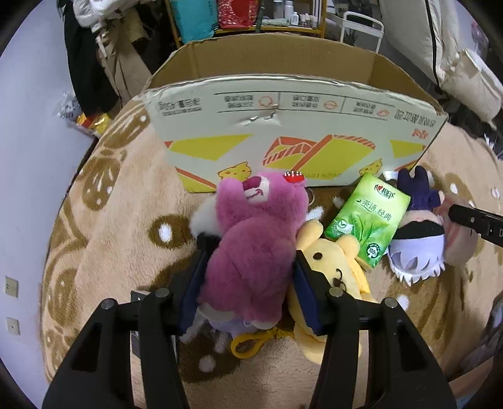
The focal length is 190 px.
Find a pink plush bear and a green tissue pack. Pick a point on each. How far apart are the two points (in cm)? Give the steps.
Pink plush bear: at (261, 213), depth ~ 11.9 cm
Green tissue pack: at (373, 212), depth ~ 13.7 cm
Offset across the image ~ 9.5 cm
Depth offset = 13.7 - 11.9 = 1.8 cm
Straight-line distance = sqrt(offset across the image**2 + depth offset**2) = sqrt(9.5**2 + 1.8**2) = 9.7 cm
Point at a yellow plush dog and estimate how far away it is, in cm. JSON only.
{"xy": [332, 259], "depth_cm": 12.2}
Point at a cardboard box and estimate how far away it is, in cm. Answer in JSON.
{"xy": [336, 114], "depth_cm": 10.7}
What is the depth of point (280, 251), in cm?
9.7
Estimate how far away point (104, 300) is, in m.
0.061
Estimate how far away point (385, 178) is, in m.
0.160
